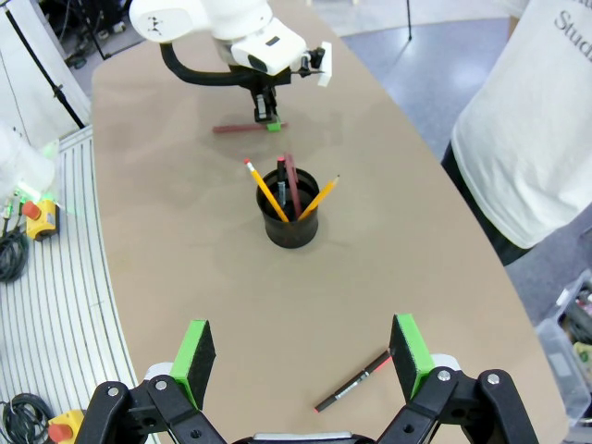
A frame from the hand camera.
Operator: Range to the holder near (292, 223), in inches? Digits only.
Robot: 17.0
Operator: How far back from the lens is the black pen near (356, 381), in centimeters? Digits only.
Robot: 42.1
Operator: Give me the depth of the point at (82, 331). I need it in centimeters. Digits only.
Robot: 59.2
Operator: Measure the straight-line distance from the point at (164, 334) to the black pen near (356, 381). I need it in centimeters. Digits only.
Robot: 28.7
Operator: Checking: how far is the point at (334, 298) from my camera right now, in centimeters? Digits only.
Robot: 47.7
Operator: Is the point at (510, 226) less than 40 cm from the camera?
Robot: No
